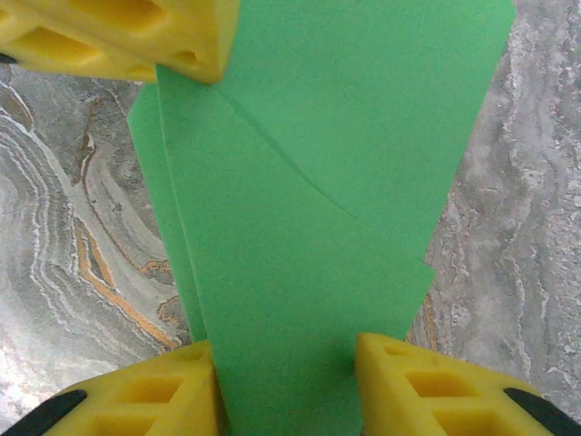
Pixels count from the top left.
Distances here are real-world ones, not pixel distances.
Question: Let me check the distance from the point at 73,178 to the point at 543,188. No need to be exact.
Answer: about 15 cm

Question: Tell me how far into the scene the point at 497,338 sits, measured from the camera. No need to be exact.
Answer: about 10 cm

Question: Can you tell how far the point at 73,178 is from the camera? No need to be exact.
Answer: about 10 cm

Question: Camera-to-point at 514,317 range? No need to be exact.
Answer: about 11 cm

Question: How far does the camera sit from the point at 166,173? No need to be exact.
Answer: about 10 cm

Question: Which sits further from the lens, the point at 142,399 or the point at 381,49?
Answer: the point at 381,49

